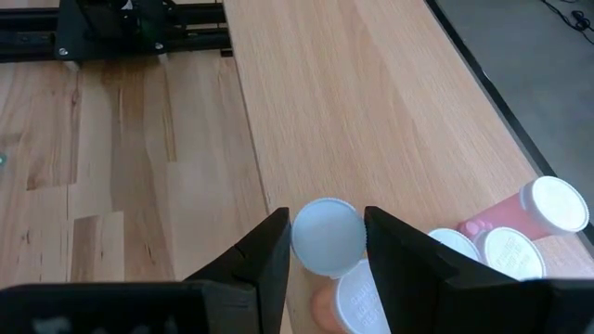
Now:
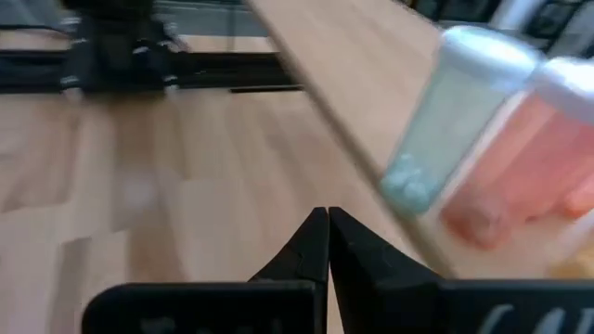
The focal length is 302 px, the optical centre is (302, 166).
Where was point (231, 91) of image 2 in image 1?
[221, 53]
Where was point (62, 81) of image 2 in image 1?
[55, 53]
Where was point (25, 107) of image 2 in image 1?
[29, 77]
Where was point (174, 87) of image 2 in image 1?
[165, 55]
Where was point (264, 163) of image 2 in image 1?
[245, 143]
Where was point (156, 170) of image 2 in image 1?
[147, 149]
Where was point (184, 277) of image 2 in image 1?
[168, 252]
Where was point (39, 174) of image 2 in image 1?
[50, 153]
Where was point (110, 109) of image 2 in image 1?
[106, 79]
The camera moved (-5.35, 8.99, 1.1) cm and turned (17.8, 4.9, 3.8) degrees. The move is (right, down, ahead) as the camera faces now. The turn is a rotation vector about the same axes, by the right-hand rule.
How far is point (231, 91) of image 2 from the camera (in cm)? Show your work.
In image 1: (221, 53)
Lens distortion: small
With the camera's turn undone = (221, 53) rotated by (-17.8, -4.9, -3.8) degrees = (194, 156)
Disparity in y = 156 - 91 = 65 px
Pixels from centre = 156 - 166 = -10 px
Depth = (focal length · move down - pixels from centre · move ahead) / disparity = (302 · 8.99 - (-10) · 1.1) / 65 = (2714.98 - (-11)) / 65 = 2725.98 / 65 = 41.9 cm
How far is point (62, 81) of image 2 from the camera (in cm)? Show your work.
In image 1: (55, 53)
Lens distortion: small
With the camera's turn undone = (55, 53) rotated by (-17.8, -4.9, -3.8) degrees = (21, 164)
Disparity in y = 164 - 81 = 83 px
Pixels from centre = 164 - 166 = -2 px
Depth = (focal length · move down - pixels from centre · move ahead) / disparity = (302 · 8.99 - (-2) · 1.1) / 83 = (2714.98 - (-2.2)) / 83 = 2717.18 / 83 = 32.7 cm
